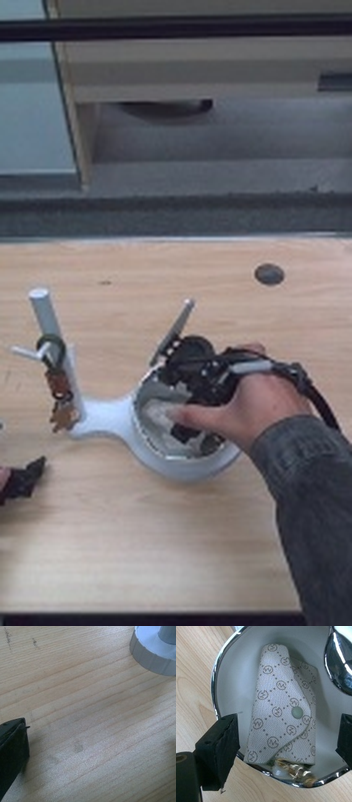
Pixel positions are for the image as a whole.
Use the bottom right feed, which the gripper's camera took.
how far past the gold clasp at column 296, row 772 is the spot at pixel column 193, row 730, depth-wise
3 in.

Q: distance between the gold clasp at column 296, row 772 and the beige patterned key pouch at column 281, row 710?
2 in.

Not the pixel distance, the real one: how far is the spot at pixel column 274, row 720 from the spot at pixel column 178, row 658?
6 in.

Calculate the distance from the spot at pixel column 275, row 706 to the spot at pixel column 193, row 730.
5 in.

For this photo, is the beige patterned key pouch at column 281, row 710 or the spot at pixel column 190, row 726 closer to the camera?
The beige patterned key pouch at column 281, row 710.

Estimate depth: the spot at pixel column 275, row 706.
5 in.

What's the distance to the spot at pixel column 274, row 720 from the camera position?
5 in.

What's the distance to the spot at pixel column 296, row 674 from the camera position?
5 in.

